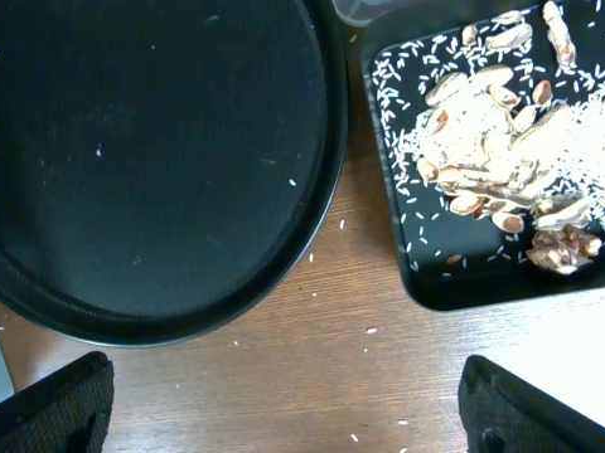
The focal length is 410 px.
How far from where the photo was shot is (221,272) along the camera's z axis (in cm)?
31.8

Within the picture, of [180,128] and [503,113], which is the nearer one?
[503,113]

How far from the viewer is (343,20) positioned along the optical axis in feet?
0.921

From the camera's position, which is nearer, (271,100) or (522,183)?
(522,183)

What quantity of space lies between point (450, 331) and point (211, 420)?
207mm

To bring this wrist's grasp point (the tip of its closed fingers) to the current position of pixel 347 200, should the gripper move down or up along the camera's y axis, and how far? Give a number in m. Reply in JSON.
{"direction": "up", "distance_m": 0.053}

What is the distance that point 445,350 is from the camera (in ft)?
1.001

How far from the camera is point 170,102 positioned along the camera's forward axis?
12.09 inches

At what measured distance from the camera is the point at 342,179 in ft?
0.982

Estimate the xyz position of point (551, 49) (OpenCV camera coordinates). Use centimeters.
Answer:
(16.1, -11.5, 27.0)

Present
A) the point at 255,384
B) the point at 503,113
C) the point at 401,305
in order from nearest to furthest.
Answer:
the point at 503,113 < the point at 401,305 < the point at 255,384

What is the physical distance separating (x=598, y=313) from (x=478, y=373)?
0.261 meters

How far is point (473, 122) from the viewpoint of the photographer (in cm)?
27.7

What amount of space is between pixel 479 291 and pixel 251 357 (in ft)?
0.584

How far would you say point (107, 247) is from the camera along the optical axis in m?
0.330

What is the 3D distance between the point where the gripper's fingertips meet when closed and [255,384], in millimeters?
255

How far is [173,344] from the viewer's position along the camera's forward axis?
31.0cm

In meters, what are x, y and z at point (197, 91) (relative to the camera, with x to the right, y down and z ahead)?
(-0.079, -0.102, 0.303)

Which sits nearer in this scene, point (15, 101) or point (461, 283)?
point (461, 283)

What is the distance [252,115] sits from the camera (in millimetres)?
299

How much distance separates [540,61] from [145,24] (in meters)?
0.279

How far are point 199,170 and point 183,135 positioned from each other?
0.097 ft

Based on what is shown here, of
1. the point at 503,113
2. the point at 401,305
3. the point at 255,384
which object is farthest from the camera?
the point at 255,384

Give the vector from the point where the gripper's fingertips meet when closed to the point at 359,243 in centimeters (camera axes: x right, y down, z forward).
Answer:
(4.6, -2.2, 20.9)

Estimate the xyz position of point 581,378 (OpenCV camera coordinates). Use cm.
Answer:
(19.6, 10.7, 29.4)

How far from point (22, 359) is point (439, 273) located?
37.0 centimetres

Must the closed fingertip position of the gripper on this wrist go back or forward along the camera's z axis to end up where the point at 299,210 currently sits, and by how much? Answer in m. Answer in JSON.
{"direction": "forward", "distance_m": 0.208}
